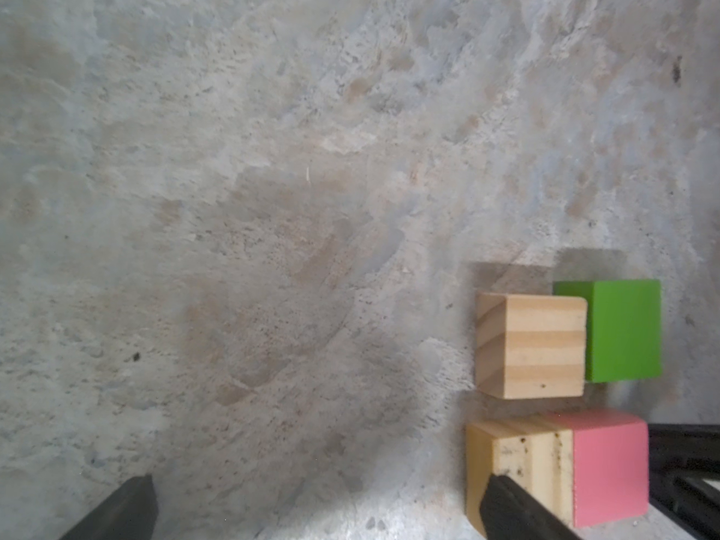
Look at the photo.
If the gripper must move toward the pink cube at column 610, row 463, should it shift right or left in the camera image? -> right
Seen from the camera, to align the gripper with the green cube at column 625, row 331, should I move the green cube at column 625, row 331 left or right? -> left
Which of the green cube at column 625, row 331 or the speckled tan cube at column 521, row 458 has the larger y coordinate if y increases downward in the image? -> the speckled tan cube
